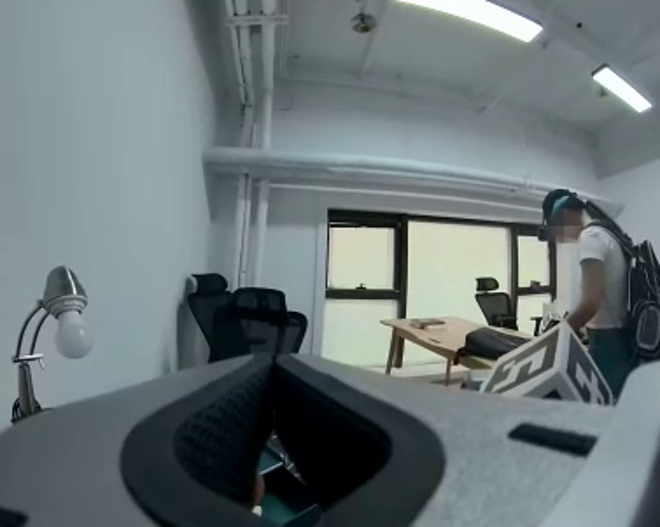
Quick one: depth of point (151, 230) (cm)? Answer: 114.4 cm.
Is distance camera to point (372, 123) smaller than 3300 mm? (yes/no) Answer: Yes.
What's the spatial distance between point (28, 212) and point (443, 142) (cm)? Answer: 338.9 cm.
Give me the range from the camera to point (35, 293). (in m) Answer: 0.439 m.
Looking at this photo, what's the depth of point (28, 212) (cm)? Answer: 38.7 cm.
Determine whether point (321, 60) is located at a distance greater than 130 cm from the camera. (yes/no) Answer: Yes.
